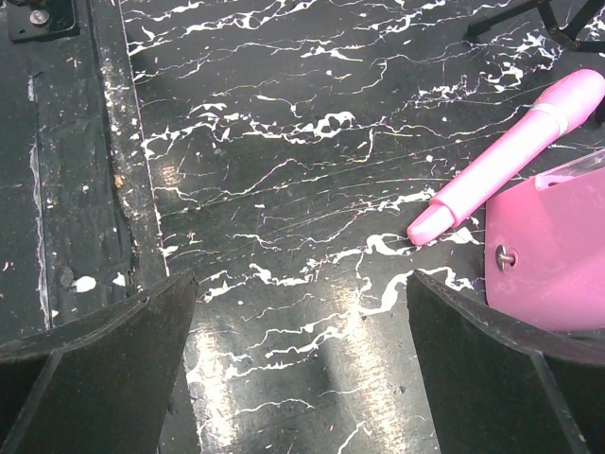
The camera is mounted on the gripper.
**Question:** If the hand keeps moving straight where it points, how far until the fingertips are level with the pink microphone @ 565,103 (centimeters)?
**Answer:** 21.5 cm from the fingertips.

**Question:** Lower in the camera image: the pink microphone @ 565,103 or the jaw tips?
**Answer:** The jaw tips are lower in the camera image.

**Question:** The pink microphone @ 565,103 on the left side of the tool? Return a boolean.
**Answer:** False

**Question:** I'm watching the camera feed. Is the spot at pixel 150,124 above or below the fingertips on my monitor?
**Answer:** In the image, the spot at pixel 150,124 is above the fingertips.

